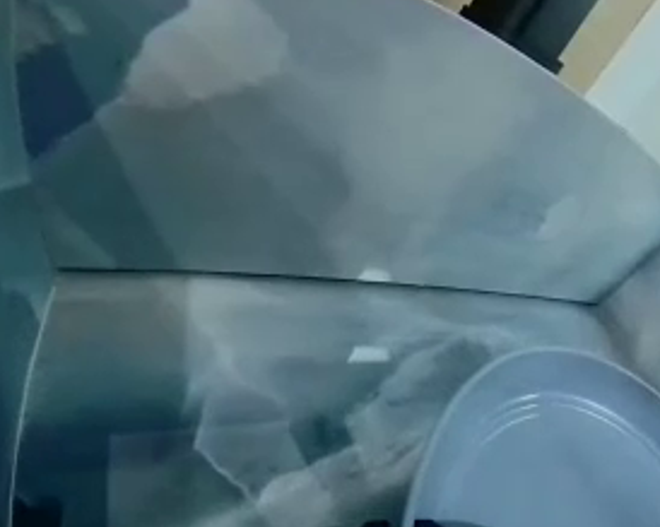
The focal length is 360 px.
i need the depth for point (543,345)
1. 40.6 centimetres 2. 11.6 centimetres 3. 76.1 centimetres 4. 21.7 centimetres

4. 21.7 centimetres

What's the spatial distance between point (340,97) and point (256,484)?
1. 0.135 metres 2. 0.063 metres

1. 0.135 metres

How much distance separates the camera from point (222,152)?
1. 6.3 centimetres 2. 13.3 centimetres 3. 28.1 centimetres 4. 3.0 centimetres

2. 13.3 centimetres

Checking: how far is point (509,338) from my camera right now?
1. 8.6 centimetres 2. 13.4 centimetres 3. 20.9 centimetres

3. 20.9 centimetres

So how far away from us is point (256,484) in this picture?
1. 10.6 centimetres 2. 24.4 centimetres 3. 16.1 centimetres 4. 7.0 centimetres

1. 10.6 centimetres

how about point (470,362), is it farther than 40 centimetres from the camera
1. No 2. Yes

1. No

